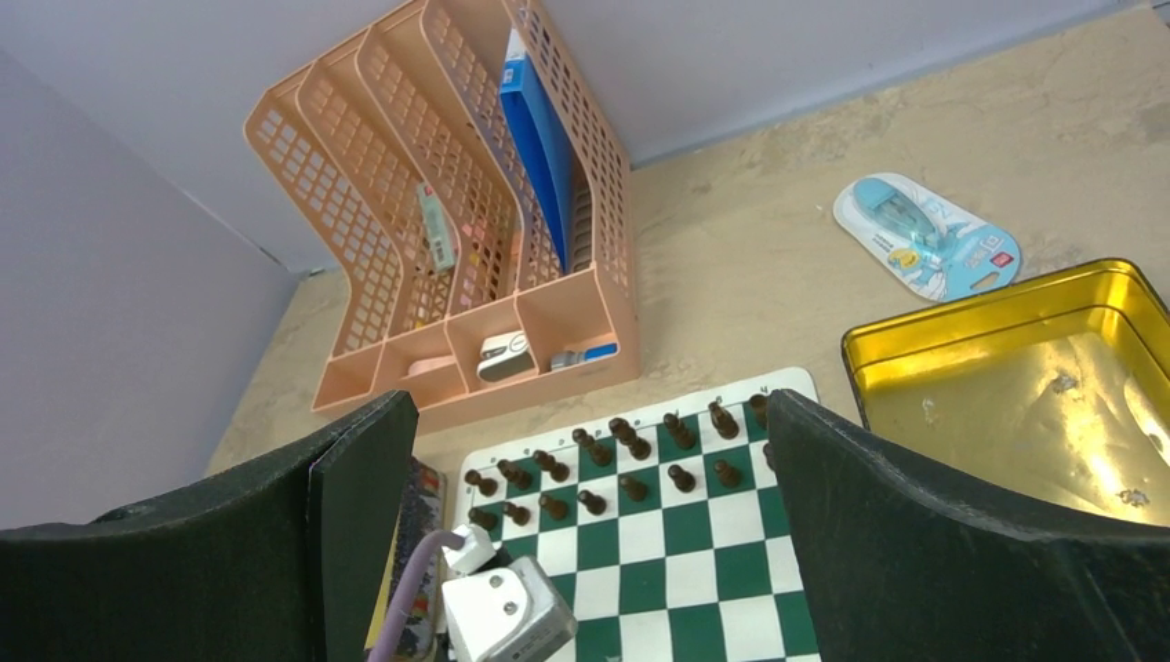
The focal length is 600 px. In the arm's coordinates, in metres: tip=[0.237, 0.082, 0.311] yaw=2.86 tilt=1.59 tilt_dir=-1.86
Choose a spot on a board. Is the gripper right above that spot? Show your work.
Board: at (672, 571)
Spot straight below the gripper: (831, 650)
Offset right in the image ≈ -0.096 m
Offset up in the image ≈ 0.062 m
Image right, in the arm's axes = (cos(yaw), sin(yaw)) = (cos(2.86), sin(2.86)) = (-0.961, 0.278)
Image up, in the arm's axes = (-sin(yaw), cos(yaw)) = (-0.278, -0.961)
Move = offset right * image right + offset up * image up = -0.096 * (-0.961, 0.278) + 0.062 * (-0.278, -0.961) = (0.075, -0.086) m
Goal = tip + move = (0.237, 0.082) + (0.075, -0.086) = (0.312, -0.004) m
Distance to move = sqrt(0.075^2 + (-0.086)^2) = 0.114 m
Lined up (within 0.02 m)? 0.114 >= 0.02, so no
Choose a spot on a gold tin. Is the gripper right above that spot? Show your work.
Gold tin: at (1009, 379)
Spot straight below the gripper: (831, 650)
Offset right in the image ≈ 0.150 m
Offset up in the image ≈ 0.146 m
Image right, in the arm's axes = (cos(yaw), sin(yaw)) = (cos(2.86), sin(2.86)) = (-0.961, 0.278)
Image up, in the arm's axes = (-sin(yaw), cos(yaw)) = (-0.278, -0.961)
Move = offset right * image right + offset up * image up = 0.150 * (-0.961, 0.278) + 0.146 * (-0.278, -0.961) = (-0.185, -0.099) m
Goal = tip + move = (0.237, 0.082) + (-0.185, -0.099) = (0.052, -0.017) m
Distance to move = sqrt((-0.185)^2 + (-0.099)^2) = 0.210 m
Lined up (within 0.02 m)? 0.210 >= 0.02, so no
